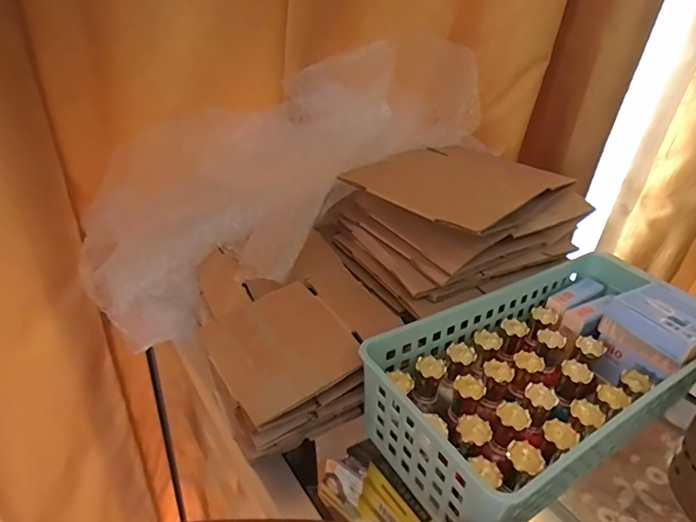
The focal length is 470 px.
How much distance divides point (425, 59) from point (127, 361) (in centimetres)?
55.4

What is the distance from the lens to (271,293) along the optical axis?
391mm

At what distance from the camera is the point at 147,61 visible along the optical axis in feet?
1.452

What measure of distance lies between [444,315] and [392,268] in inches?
3.16

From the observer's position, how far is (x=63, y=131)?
395 millimetres

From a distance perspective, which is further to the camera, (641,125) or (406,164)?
(641,125)

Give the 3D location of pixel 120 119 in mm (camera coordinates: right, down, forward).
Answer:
(-220, -136, 451)

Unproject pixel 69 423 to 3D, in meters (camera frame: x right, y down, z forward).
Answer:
(-0.327, 0.192, 0.551)

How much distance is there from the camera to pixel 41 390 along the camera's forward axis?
51.9 centimetres

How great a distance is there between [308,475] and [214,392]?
13.6cm

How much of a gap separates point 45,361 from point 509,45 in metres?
0.650

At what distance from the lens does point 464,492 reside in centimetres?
26.5

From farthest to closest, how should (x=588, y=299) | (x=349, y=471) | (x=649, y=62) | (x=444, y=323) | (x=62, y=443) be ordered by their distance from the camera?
1. (x=649, y=62)
2. (x=349, y=471)
3. (x=62, y=443)
4. (x=588, y=299)
5. (x=444, y=323)

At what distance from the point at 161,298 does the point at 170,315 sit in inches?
0.73

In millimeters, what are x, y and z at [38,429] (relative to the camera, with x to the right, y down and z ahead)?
(-354, 192, 535)

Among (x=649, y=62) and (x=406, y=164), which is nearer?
(x=406, y=164)

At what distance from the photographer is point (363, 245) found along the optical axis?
1.532 feet

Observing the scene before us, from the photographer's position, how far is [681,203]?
87.4 centimetres

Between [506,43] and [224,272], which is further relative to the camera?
[506,43]

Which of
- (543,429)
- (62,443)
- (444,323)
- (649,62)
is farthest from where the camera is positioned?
(649,62)

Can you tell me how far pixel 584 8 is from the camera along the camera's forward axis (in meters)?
0.569

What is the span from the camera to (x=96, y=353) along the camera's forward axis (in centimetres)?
54.0

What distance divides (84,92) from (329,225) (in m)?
0.252
